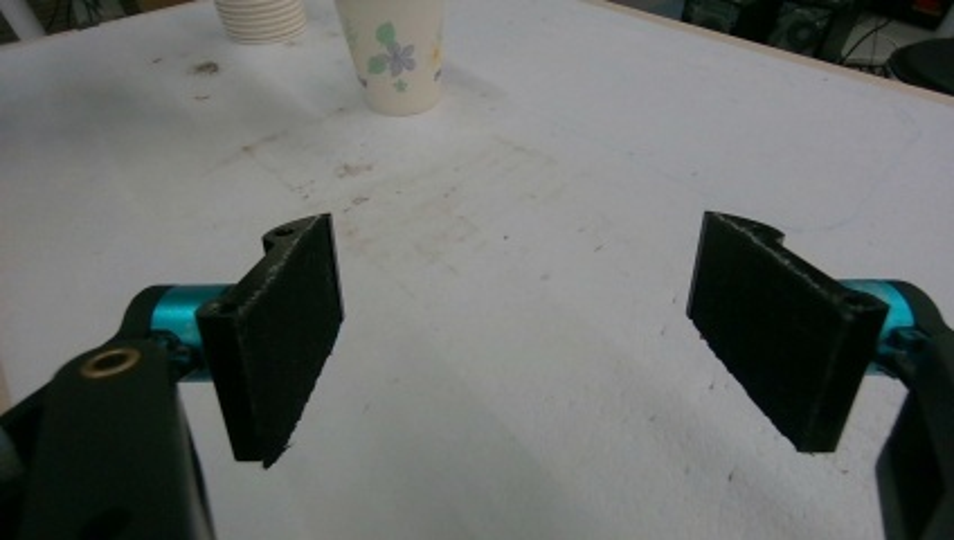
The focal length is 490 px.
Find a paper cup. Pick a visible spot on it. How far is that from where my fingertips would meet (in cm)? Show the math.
Where the fingertips would meet: pixel (515, 297), depth ≈ 11.2 cm
Paper cup: pixel (392, 28), depth ≈ 28.4 cm
Forward = object depth − fingertip depth = 28.4 − 11.2 = 17.2 cm
Right of the fingertips ≈ -5.8 cm
Down from the fingertips ≈ -14.7 cm
Distance = √(forward² + right² + down²) = √(17.2² + (-5.8)² + (-14.7)²) = 23.4 cm
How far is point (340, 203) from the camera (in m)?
0.262
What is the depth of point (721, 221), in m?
0.100
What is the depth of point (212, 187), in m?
0.275
